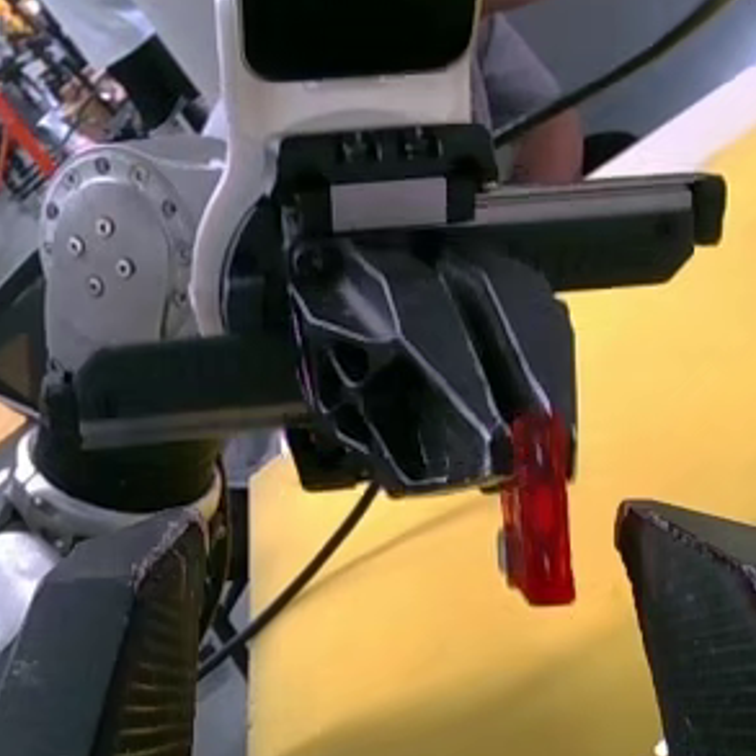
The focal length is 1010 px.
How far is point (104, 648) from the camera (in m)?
0.07
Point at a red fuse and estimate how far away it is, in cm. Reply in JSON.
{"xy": [532, 439], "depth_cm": 10.2}
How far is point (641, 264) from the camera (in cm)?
18.1
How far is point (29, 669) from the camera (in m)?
0.07
